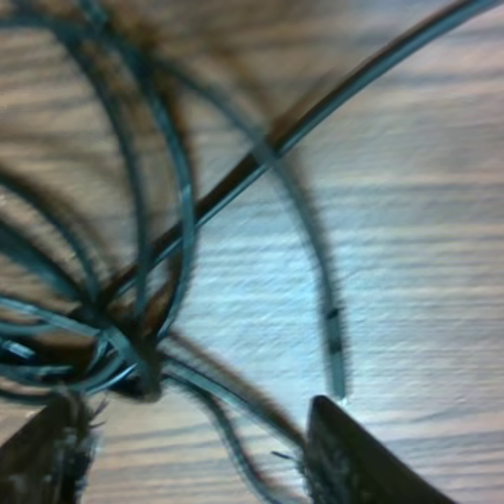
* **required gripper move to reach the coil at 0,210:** Left 65mm, then up 23mm, then forward 64mm.
